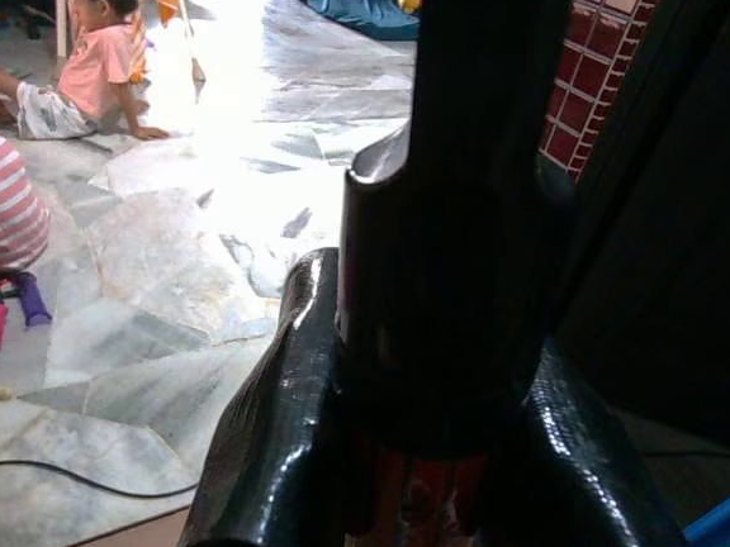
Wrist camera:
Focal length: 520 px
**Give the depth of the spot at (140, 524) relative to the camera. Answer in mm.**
Depth: 783 mm.

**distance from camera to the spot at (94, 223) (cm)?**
It's roughly 129.0 cm from the lens.

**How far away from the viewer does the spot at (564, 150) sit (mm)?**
Approximately 738 mm.

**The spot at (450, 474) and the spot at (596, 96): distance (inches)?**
Around 28.4 in.

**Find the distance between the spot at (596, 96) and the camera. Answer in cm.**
It's about 67.1 cm away.

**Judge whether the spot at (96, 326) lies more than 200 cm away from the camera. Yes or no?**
No.

